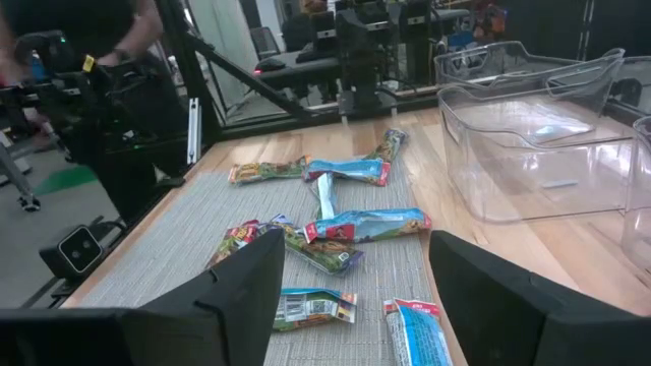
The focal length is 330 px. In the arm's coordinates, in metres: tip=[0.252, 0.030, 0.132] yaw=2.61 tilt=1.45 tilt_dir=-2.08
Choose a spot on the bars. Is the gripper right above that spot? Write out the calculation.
Bars: pixel (361, 224)
Going straight down, the gripper lands: below the image
Gap right in the image ≈ 0.006 m
Gap up in the image ≈ 0.191 m
Image right, in the arm's axes = (cos(yaw), sin(yaw)) = (cos(2.61), sin(2.61)) = (-0.862, 0.507)
Image up, in the arm's axes = (-sin(yaw), cos(yaw)) = (-0.507, -0.862)
Move = gap right × image right + gap up × image up = 0.006 × (-0.862, 0.507) + 0.191 × (-0.507, -0.862) = (-0.102, -0.162) m
New position = tip + move = (0.252, 0.030) + (-0.102, -0.162) = (0.150, -0.132) m
Distance to move = √((-0.102)² + (-0.162)²) = 0.191 m
Lined up (within 0.02 m)? 0.191 ≥ 0.02, so no
